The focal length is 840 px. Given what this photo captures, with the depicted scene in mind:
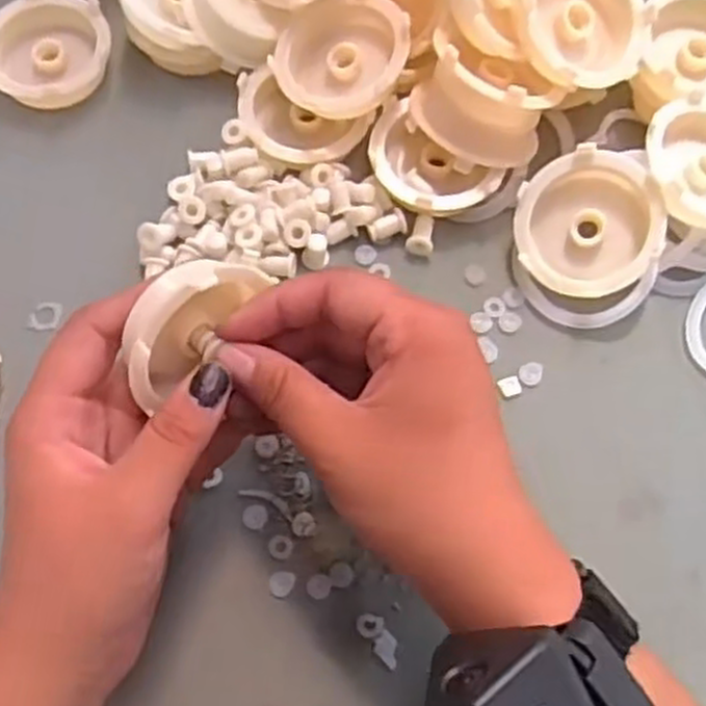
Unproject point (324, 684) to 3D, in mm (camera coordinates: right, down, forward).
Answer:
(-10, 120, 294)

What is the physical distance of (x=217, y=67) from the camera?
0.390m

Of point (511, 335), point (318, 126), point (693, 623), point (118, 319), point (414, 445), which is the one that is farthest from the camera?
point (318, 126)

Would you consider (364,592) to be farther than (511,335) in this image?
No

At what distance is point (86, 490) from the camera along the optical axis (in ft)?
0.807

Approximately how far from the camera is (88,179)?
0.390 meters

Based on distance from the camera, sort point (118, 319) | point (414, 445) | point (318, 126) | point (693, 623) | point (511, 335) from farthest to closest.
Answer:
point (318, 126) → point (511, 335) → point (693, 623) → point (118, 319) → point (414, 445)

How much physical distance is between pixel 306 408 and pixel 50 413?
0.258 ft

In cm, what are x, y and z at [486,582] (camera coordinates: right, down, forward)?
(3.7, 6.4, 22.8)

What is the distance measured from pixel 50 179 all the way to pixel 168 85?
2.77 inches

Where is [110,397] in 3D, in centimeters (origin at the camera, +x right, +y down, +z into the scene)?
(-8.1, 1.5, 27.9)

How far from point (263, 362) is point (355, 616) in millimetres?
105

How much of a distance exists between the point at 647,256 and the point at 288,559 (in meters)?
0.185

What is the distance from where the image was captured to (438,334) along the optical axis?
0.810 feet

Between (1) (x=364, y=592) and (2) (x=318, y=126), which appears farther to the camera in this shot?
(2) (x=318, y=126)

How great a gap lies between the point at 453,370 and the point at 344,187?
0.145 m

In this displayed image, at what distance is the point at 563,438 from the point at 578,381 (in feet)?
0.084

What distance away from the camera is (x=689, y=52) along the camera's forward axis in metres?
0.379

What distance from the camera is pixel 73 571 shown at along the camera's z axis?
0.242 m

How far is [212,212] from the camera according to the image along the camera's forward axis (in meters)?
0.366

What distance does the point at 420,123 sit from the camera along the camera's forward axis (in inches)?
14.34

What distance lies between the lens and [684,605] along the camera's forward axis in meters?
0.306

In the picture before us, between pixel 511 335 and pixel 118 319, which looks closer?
pixel 118 319
